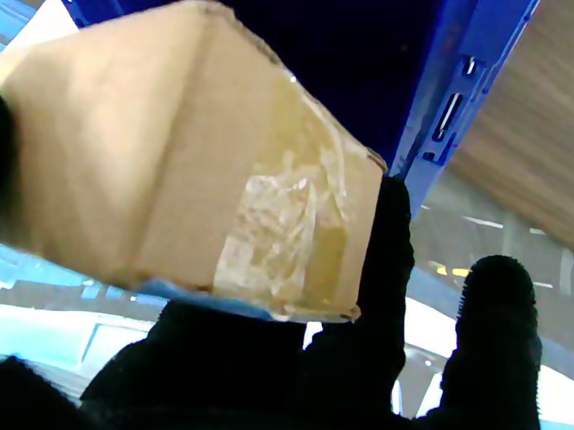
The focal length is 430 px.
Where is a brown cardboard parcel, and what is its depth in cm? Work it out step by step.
Location: (196, 182)
Endpoints: (147, 279), (201, 0)
Size in pixels = sqrt((201 - 147)^2 + (279 - 0)^2) = 284 px
Physical size ≈ 4.1 cm
Distance = focal length * physical size / size in pixels = 430 * 4.1 / 284 = 6.2 cm
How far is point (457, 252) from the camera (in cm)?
46.1
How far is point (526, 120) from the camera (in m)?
0.360
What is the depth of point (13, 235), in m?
0.070
